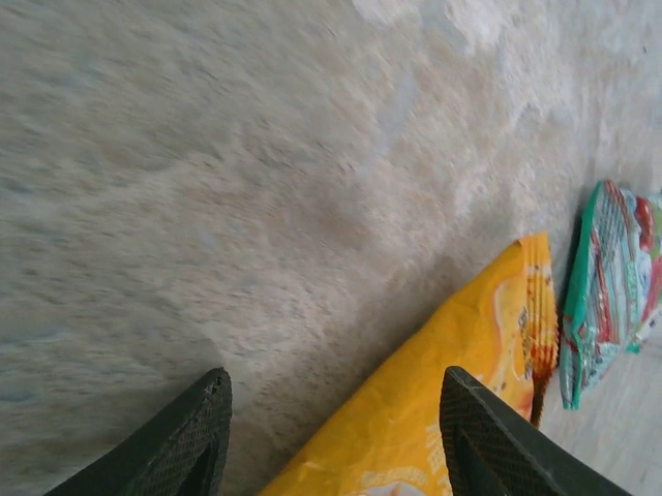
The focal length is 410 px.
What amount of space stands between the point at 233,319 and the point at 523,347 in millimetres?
111

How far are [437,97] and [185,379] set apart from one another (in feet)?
0.352

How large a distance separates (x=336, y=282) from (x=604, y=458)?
0.489 m

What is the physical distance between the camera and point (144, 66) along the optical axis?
2.84 inches

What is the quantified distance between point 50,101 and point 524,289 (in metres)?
0.148

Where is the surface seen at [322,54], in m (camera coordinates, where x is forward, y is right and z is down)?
(0.096, -0.002, -0.046)

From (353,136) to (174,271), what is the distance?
0.057 m

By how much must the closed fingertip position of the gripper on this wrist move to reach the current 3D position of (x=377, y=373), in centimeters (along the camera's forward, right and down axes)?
(2.3, 1.3, 0.3)

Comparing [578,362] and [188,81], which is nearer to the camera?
[188,81]

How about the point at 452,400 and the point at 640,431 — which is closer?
the point at 452,400

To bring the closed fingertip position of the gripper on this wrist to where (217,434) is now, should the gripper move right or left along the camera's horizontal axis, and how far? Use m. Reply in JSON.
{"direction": "left", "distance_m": 0.025}

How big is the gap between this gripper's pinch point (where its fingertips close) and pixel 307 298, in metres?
0.025

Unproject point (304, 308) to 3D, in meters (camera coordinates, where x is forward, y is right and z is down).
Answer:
(0.109, -0.007, 0.016)

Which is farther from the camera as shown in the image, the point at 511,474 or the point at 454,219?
the point at 454,219

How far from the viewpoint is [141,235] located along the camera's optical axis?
3.07 inches

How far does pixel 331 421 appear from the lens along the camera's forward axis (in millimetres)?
109

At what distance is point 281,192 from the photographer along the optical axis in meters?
0.097

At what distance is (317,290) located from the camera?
0.111 m

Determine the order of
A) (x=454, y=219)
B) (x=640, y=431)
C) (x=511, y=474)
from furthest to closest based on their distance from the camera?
(x=640, y=431), (x=454, y=219), (x=511, y=474)

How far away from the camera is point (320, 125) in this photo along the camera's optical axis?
0.100 metres

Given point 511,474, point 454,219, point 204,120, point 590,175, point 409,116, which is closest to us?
point 511,474

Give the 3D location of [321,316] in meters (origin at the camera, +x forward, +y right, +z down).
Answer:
(0.114, -0.002, 0.019)

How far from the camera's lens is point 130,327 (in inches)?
3.16

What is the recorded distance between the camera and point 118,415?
0.270 ft

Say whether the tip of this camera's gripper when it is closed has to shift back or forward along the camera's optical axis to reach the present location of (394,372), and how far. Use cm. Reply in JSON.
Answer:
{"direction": "forward", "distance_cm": 2.2}

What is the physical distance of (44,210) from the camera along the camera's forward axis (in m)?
0.067

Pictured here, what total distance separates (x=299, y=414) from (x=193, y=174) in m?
0.074
